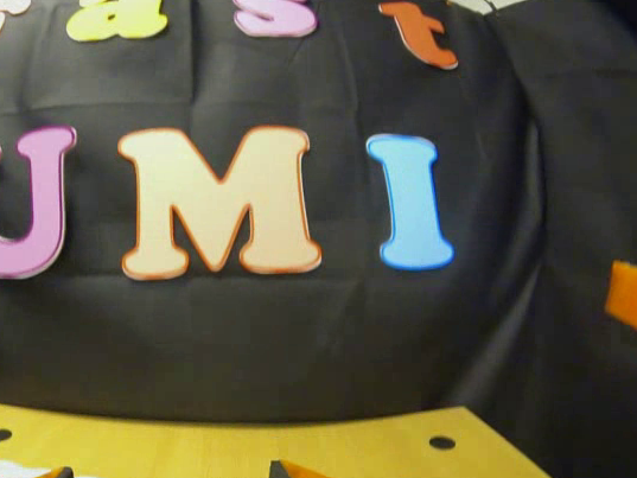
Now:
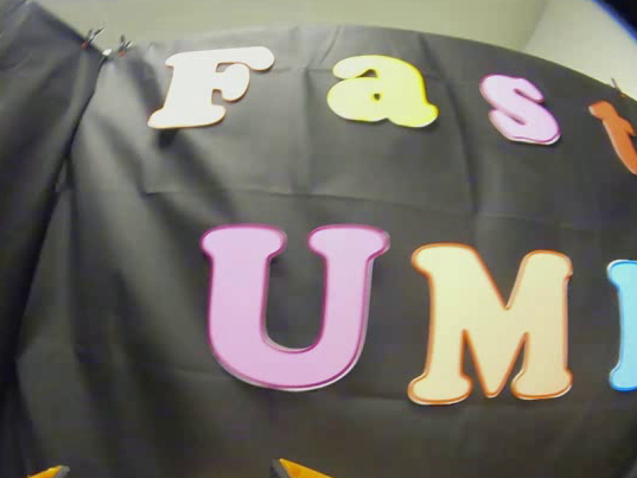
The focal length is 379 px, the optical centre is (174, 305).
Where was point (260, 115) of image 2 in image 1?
[5, 51]
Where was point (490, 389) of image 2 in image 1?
[212, 262]
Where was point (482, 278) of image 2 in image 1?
[191, 156]
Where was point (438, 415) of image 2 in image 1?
[160, 290]
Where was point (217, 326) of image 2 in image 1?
out of view
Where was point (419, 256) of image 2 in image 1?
[123, 144]
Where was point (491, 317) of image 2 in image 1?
[203, 191]
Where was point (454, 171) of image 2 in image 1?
[178, 68]
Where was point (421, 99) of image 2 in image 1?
[155, 12]
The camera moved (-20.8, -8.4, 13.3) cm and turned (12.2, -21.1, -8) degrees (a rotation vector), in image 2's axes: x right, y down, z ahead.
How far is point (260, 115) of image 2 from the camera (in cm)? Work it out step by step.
Same point in image 1: (5, 51)
Lens distortion: too large to triangulate
Depth: about 66.3 cm
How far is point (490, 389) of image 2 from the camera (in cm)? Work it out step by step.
Same point in image 1: (212, 262)
Lens distortion: too large to triangulate
Depth: about 43.6 cm
